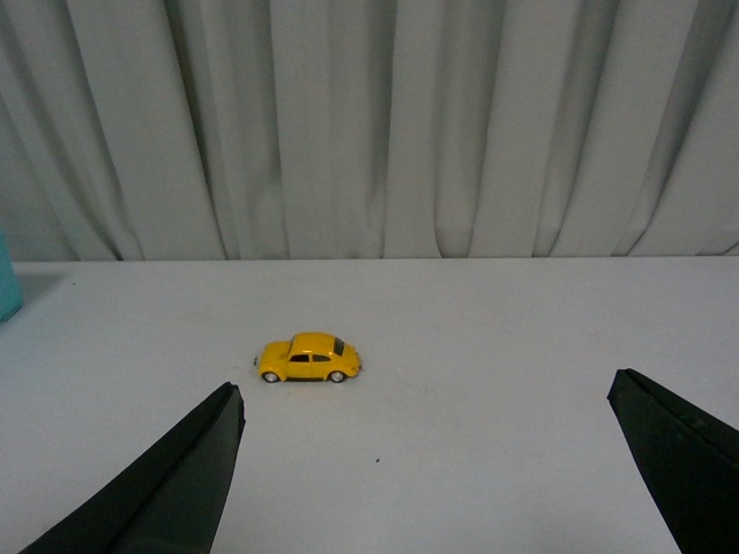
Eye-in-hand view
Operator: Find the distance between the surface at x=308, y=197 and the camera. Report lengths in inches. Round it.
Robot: ~24 inches
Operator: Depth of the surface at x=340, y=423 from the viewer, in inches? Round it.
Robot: ~16 inches
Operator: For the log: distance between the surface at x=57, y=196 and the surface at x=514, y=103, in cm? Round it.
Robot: ~59 centimetres
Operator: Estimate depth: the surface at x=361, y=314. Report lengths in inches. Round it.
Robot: ~22 inches
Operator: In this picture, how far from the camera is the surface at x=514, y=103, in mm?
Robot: ~530 millimetres
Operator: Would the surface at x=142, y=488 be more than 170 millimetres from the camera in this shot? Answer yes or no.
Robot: no
